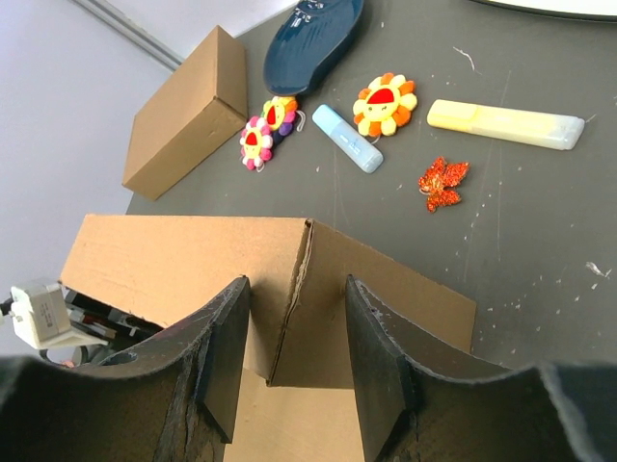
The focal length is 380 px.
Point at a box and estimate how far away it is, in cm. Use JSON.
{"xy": [198, 110], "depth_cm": 54.3}
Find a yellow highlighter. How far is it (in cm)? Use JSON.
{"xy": [547, 130], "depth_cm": 25.9}
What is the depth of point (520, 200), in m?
0.27
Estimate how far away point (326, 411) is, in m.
0.31
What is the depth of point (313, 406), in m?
0.32
